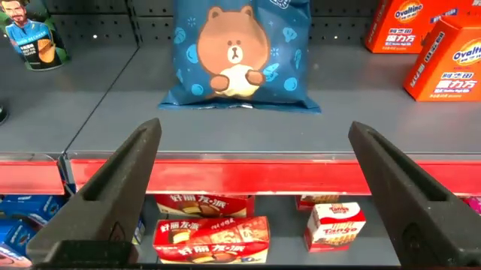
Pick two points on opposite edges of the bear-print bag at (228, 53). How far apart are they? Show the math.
Real span ≈ 16.6 cm
Edge pixels: (174, 52), (306, 56)
Apparent span = √((306 - 174)² + (56 - 52)²) = 132 px
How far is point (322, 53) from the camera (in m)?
0.463
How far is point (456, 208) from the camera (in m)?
0.073
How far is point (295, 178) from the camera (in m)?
0.274
